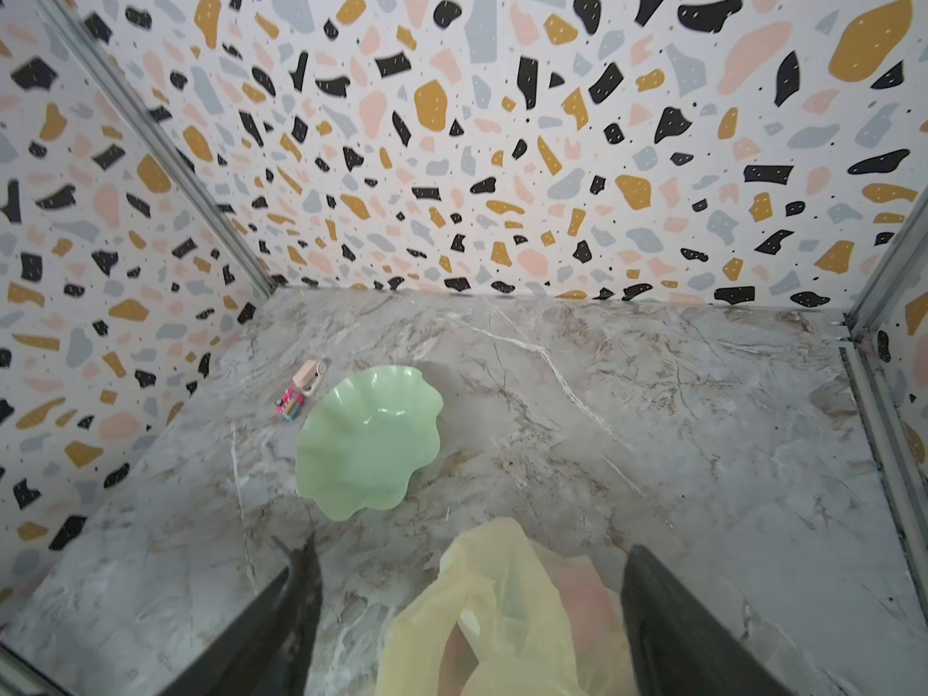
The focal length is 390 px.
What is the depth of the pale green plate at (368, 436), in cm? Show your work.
Real size ≈ 18.8 cm
Edges: (321, 400), (411, 474)
Apparent size = √((411 − 321)² + (474 − 400)²) = 117 px
Distance from the camera = focal length × real size / apparent size = 390 × 18.8 / 117 = 62.7 cm
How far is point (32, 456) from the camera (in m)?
0.649
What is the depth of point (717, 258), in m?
0.603
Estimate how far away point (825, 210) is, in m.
0.511
